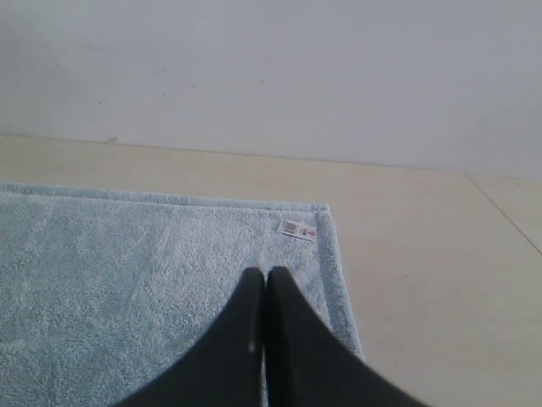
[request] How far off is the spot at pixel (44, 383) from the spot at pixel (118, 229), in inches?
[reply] 7.9
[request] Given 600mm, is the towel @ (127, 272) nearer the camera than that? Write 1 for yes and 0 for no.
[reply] 1
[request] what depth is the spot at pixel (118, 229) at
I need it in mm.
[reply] 478
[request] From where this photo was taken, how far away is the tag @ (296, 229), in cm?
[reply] 51.5
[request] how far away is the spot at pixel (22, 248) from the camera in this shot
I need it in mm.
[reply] 426
